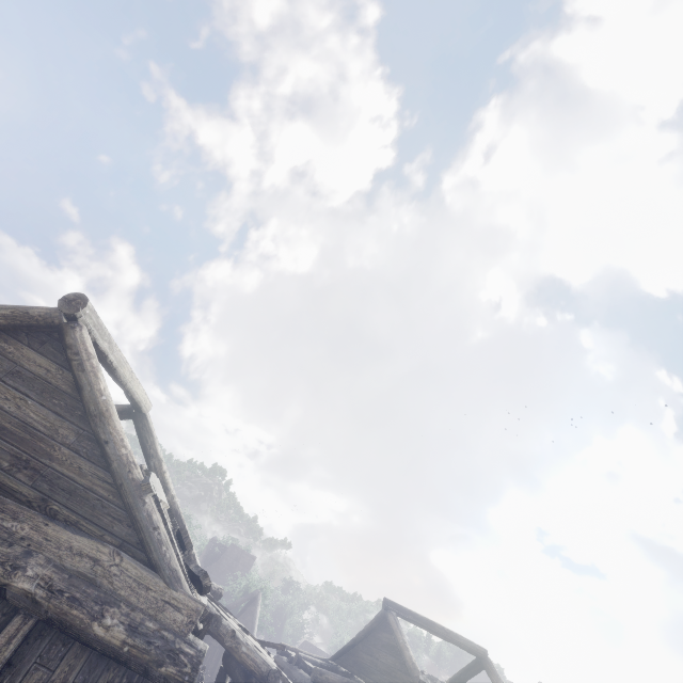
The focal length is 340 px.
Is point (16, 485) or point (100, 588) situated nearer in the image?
point (100, 588)

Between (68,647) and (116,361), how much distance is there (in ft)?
16.1

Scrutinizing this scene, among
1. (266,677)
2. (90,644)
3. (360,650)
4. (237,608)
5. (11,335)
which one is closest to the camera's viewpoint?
(90,644)

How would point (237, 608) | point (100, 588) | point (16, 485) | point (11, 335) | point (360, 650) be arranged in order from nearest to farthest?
point (100, 588) < point (16, 485) < point (11, 335) < point (360, 650) < point (237, 608)

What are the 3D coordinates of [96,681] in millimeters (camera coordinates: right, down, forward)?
(-2821, 3915, 3934)

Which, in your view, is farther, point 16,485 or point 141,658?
point 16,485

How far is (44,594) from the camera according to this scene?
4070mm

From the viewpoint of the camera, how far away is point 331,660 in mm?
15945

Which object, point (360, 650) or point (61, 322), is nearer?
point (61, 322)

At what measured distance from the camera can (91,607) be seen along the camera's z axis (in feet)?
13.7

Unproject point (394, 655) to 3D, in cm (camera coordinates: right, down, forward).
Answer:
(199, 1184, 1287)

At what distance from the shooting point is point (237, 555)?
155ft

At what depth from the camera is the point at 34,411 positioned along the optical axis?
517 centimetres

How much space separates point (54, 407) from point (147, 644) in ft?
11.7

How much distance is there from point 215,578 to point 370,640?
39.9 m

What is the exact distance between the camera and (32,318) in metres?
5.59

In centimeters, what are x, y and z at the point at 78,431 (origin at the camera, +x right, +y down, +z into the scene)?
(-403, 138, 523)

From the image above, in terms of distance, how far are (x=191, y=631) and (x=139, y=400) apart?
244 inches

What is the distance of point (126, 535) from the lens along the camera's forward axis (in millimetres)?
4828

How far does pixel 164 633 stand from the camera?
4.35 meters

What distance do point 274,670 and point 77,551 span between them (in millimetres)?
6592

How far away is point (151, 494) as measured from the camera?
5.12m

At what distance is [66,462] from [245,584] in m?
45.2
